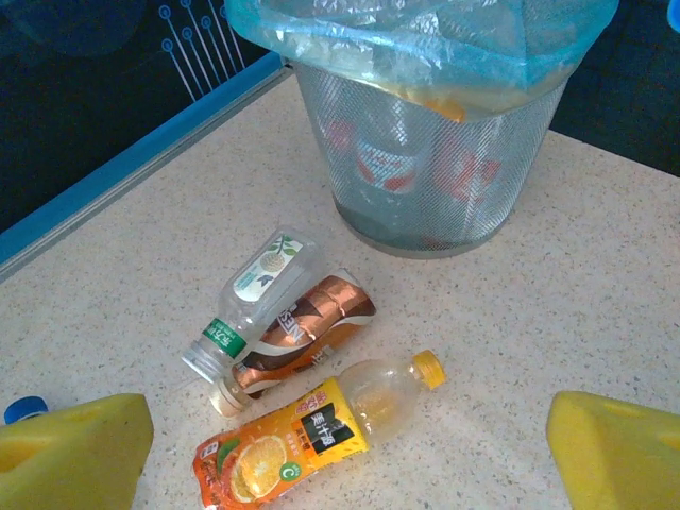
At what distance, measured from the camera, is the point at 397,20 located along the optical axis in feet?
0.771

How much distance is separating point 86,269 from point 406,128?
418 millimetres

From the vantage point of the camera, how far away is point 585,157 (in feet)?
1.635

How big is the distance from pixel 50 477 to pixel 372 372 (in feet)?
0.939

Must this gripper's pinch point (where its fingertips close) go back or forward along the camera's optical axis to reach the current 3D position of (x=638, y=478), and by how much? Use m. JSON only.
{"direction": "back", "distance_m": 0.027}

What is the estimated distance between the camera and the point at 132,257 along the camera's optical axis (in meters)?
0.501

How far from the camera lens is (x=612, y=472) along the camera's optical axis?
0.072m

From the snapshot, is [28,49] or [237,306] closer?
[237,306]

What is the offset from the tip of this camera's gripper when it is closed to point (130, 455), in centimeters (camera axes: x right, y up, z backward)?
(-4.5, -0.6, 0.8)

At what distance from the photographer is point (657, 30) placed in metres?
0.392

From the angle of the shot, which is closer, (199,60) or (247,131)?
(247,131)

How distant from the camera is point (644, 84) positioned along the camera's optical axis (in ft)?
1.404

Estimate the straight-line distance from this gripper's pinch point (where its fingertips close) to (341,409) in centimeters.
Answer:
22.7

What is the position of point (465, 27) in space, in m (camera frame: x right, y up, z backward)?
(0.070, 0.131, -0.233)

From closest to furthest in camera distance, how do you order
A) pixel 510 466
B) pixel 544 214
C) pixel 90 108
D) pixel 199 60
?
pixel 510 466
pixel 544 214
pixel 90 108
pixel 199 60

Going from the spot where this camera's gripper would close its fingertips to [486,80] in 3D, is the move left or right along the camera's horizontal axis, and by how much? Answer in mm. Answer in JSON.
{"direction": "right", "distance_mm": 86}

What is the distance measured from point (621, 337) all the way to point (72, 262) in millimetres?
603

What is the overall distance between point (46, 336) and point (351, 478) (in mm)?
364

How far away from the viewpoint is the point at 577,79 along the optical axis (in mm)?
470

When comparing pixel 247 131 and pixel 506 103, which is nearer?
pixel 506 103

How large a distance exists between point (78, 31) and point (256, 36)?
40.4 centimetres

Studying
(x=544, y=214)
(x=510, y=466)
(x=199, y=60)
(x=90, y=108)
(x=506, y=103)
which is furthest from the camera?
(x=199, y=60)

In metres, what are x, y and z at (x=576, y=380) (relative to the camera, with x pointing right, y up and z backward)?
(0.203, -0.105, -0.356)

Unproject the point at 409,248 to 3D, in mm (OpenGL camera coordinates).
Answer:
(71, 12, -436)

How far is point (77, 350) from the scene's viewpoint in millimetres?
437

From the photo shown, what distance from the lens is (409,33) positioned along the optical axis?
235mm

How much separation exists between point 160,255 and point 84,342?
0.407 feet
